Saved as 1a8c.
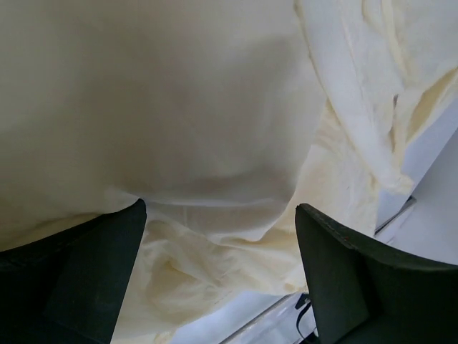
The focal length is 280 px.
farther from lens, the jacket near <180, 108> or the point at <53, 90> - The jacket near <180, 108>.
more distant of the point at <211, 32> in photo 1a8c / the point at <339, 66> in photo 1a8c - The point at <339, 66> in photo 1a8c.
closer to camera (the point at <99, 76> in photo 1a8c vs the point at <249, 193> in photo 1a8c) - The point at <99, 76> in photo 1a8c.
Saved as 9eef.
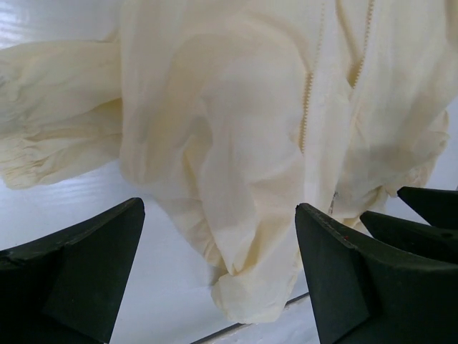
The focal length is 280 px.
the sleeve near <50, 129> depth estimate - 18.2 centimeters.
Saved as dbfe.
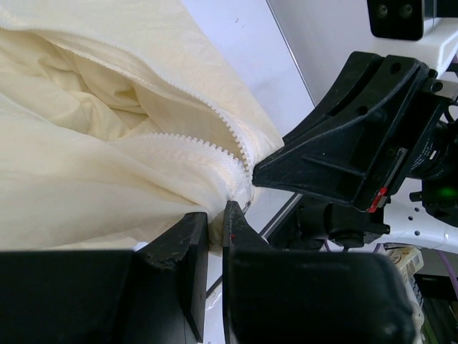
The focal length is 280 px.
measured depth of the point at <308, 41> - 65.2 centimeters.
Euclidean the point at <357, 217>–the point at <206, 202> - 34.5 centimeters.
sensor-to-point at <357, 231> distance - 40.4 centimeters.
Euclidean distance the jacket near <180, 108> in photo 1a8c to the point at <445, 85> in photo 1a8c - 31.9 centimeters.
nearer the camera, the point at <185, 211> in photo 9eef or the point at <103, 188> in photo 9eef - The point at <103, 188> in photo 9eef.
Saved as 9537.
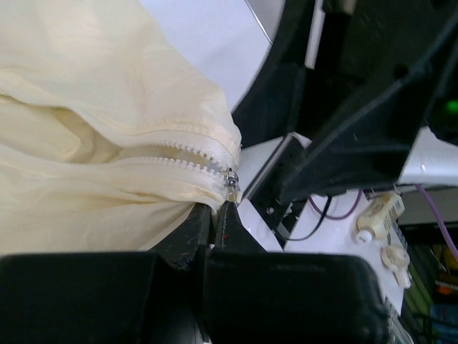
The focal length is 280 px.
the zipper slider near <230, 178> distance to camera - 15.0 centimeters.
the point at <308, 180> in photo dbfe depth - 18.8 centimeters.
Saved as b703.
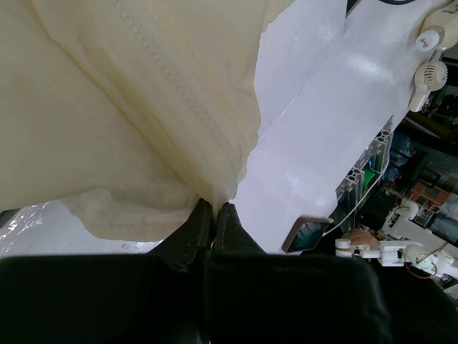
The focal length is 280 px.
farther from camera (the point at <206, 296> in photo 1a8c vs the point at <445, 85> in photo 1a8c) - The point at <445, 85> in photo 1a8c.
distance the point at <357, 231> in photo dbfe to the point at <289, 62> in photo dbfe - 38.5 centimeters.
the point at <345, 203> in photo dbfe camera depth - 19.9 centimeters.
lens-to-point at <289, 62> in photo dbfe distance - 60.6 centimeters.
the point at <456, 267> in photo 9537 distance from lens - 372.8 centimeters.
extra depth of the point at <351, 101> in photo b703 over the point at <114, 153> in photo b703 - 29.8 centimeters.
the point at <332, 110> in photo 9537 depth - 18.7 centimeters.
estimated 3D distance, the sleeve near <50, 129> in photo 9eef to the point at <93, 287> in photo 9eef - 12.9 centimeters.
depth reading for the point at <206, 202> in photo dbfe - 13.6 centimeters.
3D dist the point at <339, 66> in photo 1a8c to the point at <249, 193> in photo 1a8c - 9.7 centimeters.
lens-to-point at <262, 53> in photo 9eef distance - 21.1 centimeters.
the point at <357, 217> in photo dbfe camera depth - 41.3 centimeters.
